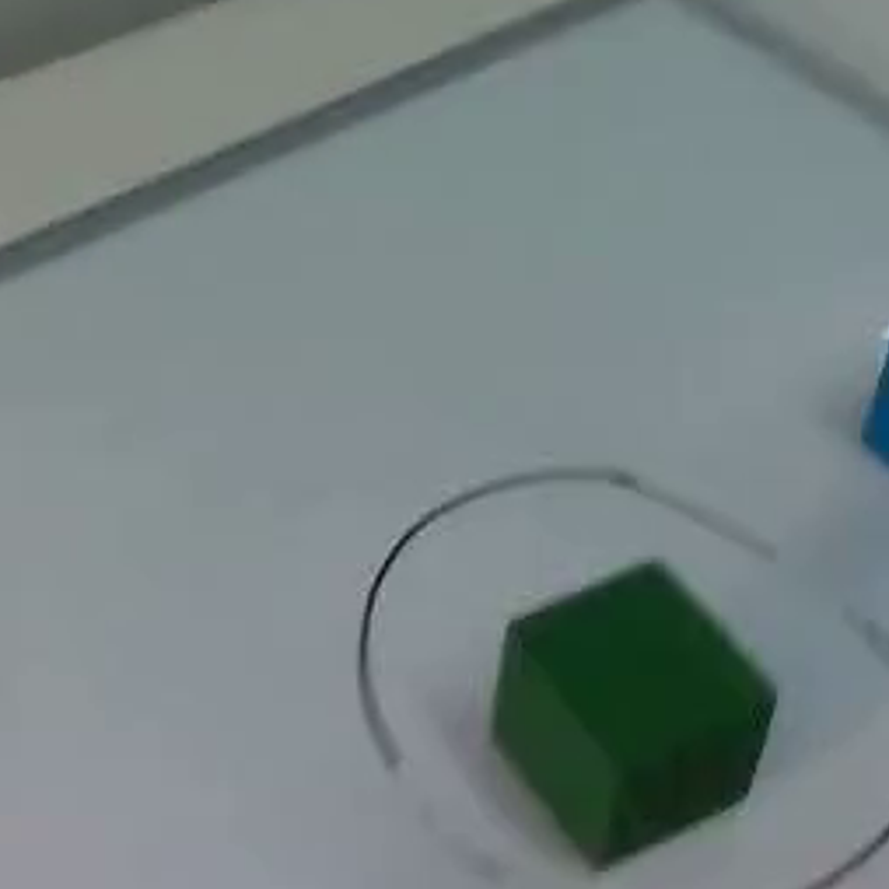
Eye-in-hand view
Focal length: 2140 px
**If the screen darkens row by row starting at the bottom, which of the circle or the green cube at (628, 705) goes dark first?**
The green cube.

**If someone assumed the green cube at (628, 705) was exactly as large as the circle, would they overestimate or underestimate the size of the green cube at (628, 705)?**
Overestimate.

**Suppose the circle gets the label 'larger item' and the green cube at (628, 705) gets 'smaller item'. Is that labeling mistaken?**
No.

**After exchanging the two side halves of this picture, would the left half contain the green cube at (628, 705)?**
Yes.

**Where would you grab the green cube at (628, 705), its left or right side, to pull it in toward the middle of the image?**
Left.

